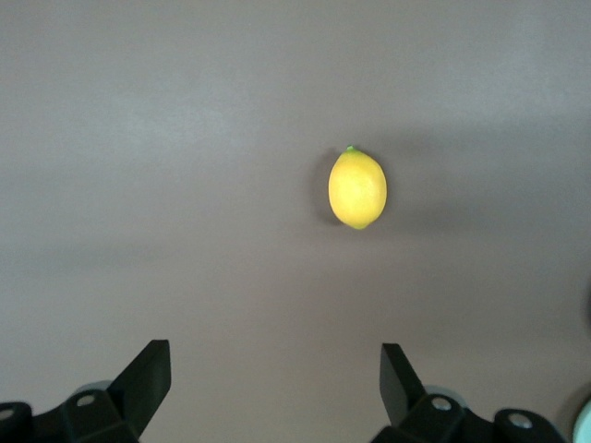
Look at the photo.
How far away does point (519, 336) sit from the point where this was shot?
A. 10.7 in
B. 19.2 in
B
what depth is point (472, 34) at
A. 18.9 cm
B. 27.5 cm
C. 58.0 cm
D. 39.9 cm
D
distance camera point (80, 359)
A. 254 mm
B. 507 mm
B
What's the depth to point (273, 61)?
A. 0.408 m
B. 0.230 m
A
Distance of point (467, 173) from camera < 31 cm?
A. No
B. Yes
A
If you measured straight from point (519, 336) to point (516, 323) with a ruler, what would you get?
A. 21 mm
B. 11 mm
A
